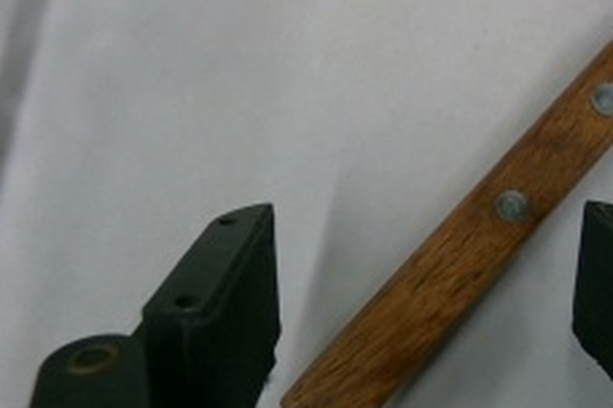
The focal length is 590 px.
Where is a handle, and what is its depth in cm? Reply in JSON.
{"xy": [485, 245], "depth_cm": 11.2}
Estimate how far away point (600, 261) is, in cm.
9.0
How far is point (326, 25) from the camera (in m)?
0.127
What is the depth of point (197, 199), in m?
0.128
